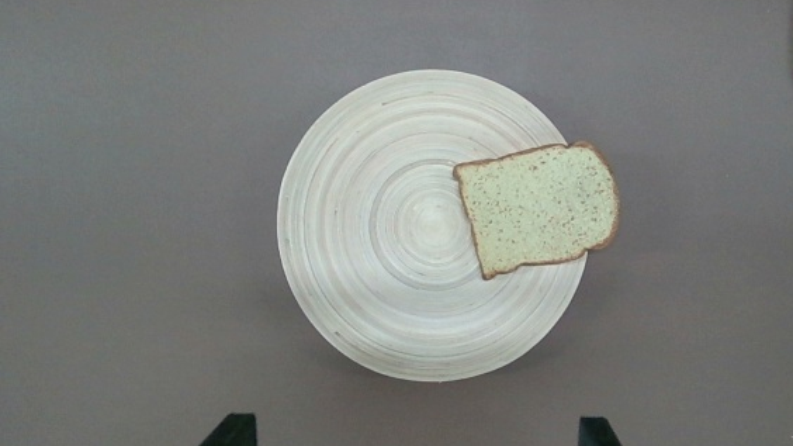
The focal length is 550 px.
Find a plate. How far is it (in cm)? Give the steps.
Position in the image: (376, 246)
Endpoints: (401, 74), (453, 379)
Size in the image = sqrt((453 - 401)^2 + (379 - 74)^2) = 309 px
Physical size: about 29.9 cm
Distance = focal length * physical size / size in the image = 550 * 29.9 / 309 = 53.2 cm
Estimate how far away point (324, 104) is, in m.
0.540
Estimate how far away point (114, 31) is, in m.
0.525
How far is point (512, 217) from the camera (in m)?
0.516
